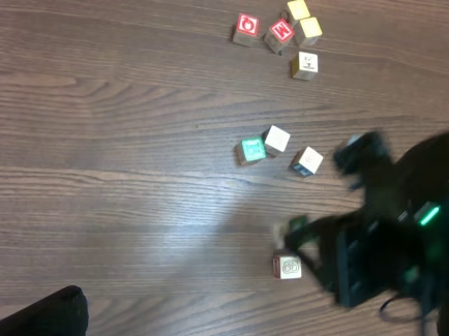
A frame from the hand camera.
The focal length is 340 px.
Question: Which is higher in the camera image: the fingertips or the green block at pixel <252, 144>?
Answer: the green block at pixel <252, 144>

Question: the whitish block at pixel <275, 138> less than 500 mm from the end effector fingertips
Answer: yes

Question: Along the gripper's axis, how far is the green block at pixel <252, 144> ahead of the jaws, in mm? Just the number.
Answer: 371

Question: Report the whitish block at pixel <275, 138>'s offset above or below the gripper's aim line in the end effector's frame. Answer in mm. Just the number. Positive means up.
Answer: -75

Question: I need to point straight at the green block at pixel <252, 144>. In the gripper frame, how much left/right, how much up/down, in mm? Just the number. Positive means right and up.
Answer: (-7, -79)

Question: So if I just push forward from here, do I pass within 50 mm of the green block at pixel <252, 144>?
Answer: no

